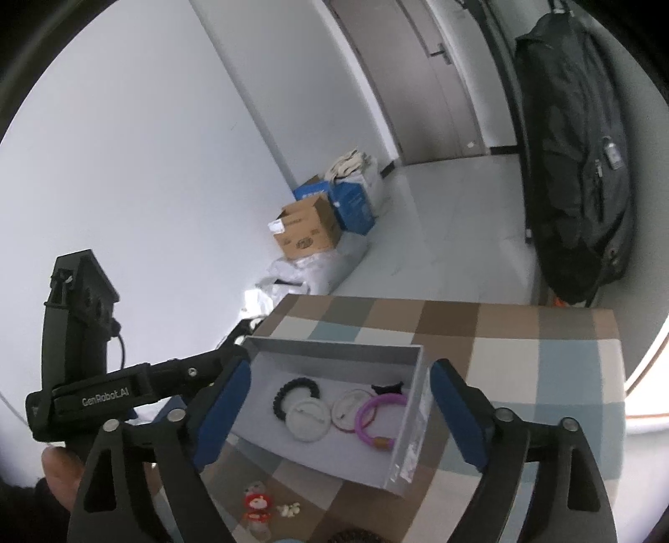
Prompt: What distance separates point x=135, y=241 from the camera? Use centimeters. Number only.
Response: 73.5

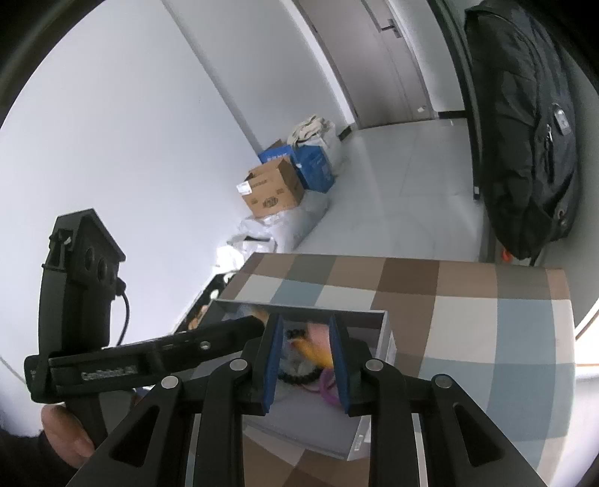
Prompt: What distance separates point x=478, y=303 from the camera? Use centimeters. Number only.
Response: 16.5

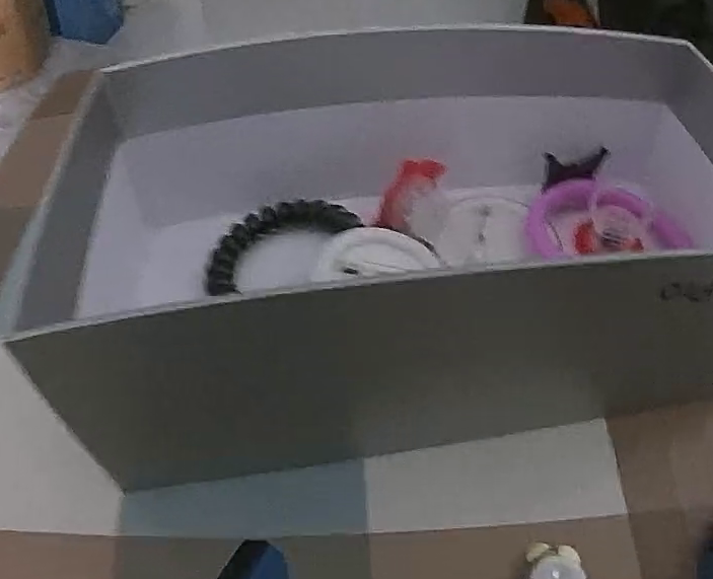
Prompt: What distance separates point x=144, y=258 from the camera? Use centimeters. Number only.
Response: 19.8

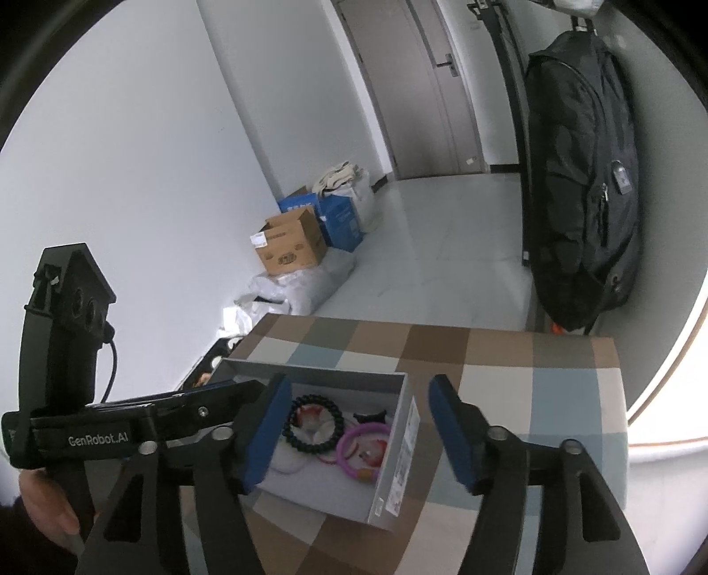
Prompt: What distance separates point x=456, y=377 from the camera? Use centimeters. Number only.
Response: 22.4

